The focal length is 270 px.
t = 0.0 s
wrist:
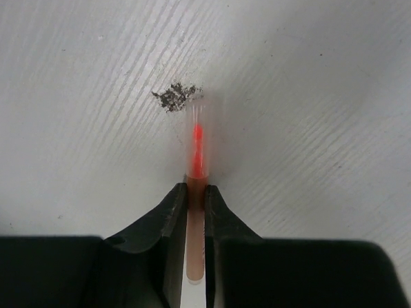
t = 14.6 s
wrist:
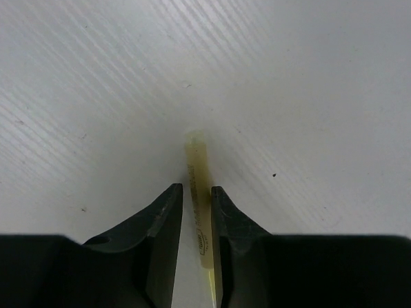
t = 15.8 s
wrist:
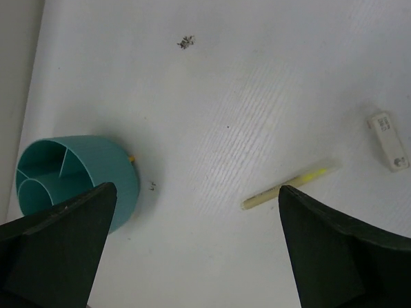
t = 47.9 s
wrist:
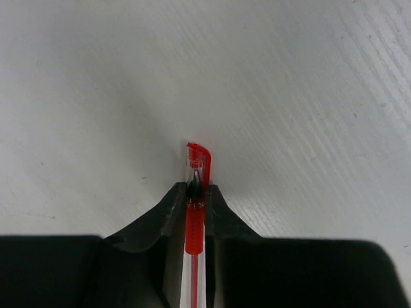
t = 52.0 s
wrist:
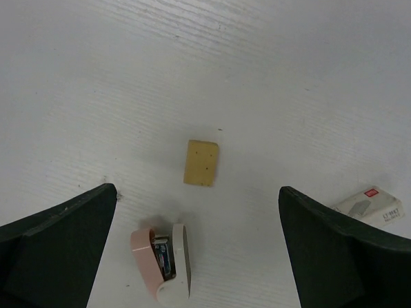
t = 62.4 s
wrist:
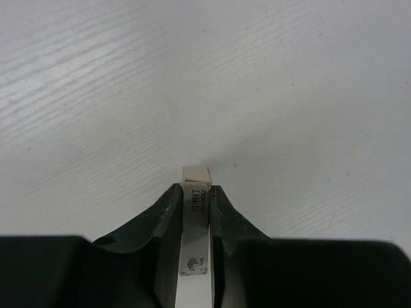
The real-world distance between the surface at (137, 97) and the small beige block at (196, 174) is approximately 6.5 centimeters.
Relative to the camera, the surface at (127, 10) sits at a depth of 16.4 centimeters.
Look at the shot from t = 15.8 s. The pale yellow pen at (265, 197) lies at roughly 32.0 centimeters from the camera.
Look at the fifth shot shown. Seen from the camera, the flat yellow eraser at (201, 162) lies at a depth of 20.1 centimeters.
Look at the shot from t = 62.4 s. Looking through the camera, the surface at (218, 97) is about 18.2 centimeters away.
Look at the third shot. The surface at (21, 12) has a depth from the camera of 39.9 centimeters.
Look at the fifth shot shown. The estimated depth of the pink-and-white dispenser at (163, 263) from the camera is 20.6 centimeters.
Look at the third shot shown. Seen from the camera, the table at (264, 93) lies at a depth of 30.5 centimeters.
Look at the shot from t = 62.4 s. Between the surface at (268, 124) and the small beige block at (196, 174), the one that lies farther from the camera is the surface at (268, 124).
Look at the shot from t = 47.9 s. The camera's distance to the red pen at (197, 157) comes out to 14.0 centimeters.
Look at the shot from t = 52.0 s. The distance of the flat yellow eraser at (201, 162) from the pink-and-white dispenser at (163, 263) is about 8.3 centimeters.
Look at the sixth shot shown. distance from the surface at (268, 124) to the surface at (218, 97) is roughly 4.1 centimeters
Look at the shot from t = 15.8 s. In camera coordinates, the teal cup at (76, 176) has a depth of 36.1 centimeters.
